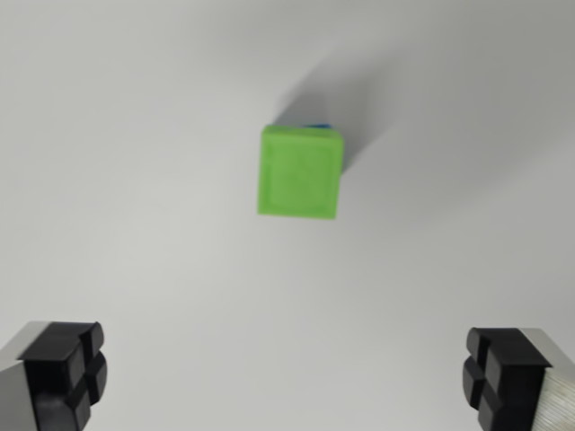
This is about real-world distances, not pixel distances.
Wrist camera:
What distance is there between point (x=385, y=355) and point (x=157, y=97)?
32.5 centimetres
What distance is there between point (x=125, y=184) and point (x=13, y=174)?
9.8 centimetres
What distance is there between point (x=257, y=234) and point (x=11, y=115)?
23.3 centimetres
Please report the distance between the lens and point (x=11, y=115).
38.9 centimetres
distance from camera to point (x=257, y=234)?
42.0 centimetres
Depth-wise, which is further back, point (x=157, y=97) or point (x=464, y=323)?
point (x=464, y=323)
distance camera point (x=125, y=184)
40.7 centimetres
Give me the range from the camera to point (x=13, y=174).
40.5 centimetres
